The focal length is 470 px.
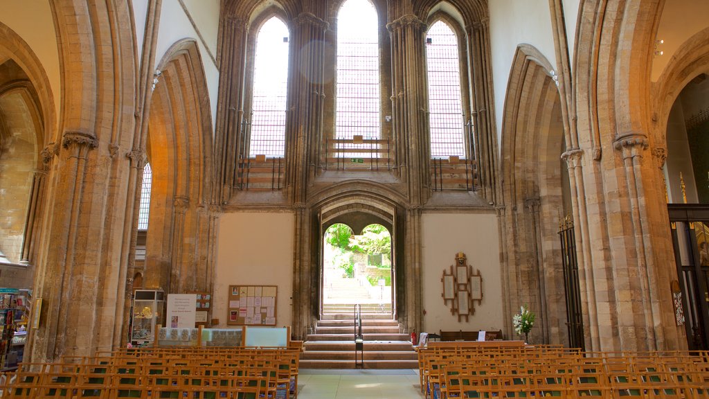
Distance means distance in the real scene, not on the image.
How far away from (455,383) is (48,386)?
4554mm

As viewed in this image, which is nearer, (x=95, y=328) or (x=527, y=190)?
(x=95, y=328)

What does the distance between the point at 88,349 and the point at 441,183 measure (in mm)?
10862

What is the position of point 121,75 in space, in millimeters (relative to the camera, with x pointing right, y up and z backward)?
(-4487, 2393, -9094)

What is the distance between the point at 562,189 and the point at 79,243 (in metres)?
12.4

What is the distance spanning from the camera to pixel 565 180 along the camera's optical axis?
47.4 ft

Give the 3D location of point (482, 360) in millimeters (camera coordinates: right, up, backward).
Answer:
(1538, -1938, -5684)

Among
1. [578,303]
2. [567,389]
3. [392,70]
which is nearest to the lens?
[567,389]

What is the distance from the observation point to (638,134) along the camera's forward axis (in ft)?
28.0

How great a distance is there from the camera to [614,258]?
27.6ft

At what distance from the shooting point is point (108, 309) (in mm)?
8281

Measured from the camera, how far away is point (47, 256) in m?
7.94

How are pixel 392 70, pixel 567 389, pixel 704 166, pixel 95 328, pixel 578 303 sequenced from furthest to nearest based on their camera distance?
pixel 392 70 → pixel 704 166 → pixel 578 303 → pixel 95 328 → pixel 567 389

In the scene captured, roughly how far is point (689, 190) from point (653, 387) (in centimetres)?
1239

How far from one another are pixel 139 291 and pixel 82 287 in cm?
414

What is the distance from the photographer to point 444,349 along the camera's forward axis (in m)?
8.68

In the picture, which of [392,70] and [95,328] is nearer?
[95,328]

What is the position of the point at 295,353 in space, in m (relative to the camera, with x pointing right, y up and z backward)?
(-0.92, -2.39, -7.33)

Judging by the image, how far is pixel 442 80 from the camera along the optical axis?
56.5ft

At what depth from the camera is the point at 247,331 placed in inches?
375

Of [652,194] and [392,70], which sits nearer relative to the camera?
[652,194]

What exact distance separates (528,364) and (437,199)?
970cm

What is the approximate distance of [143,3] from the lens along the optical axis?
32.1 ft
